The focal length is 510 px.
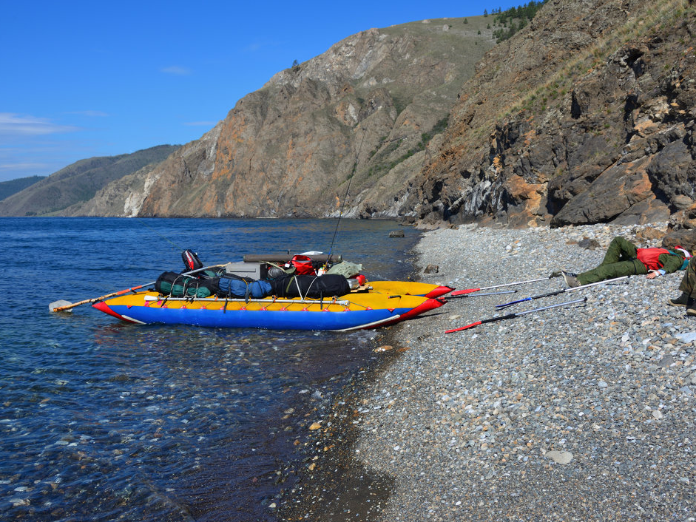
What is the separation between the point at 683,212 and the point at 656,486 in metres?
11.4

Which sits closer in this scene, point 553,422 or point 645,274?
point 553,422

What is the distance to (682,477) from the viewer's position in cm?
441

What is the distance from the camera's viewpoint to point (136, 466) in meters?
6.86

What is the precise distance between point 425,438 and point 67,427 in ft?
18.5

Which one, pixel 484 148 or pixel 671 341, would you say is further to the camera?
pixel 484 148

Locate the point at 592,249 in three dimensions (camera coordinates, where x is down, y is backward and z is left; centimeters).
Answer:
(-34, -1462, -716)

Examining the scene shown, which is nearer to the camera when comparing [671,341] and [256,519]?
[256,519]

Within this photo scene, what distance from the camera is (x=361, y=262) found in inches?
945

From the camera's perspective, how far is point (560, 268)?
44.2ft

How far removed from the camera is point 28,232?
69.5 meters

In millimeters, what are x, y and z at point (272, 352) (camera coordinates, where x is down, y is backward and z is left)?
(2048, -11522, 1687)

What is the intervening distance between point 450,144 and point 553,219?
24481mm

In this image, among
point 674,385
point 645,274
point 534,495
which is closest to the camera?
point 534,495

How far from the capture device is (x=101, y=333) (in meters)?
14.2

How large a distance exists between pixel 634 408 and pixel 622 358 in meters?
1.31

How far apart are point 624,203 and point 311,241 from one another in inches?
1043

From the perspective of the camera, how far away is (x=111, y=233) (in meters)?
63.6

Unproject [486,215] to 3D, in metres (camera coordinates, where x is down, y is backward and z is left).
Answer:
(-2.91, -32.02, -8.83)

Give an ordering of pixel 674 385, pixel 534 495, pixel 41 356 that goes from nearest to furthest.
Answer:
pixel 534 495
pixel 674 385
pixel 41 356

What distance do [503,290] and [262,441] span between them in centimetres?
842

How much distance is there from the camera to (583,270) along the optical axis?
12817 mm

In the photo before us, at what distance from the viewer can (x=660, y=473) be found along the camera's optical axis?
455 cm
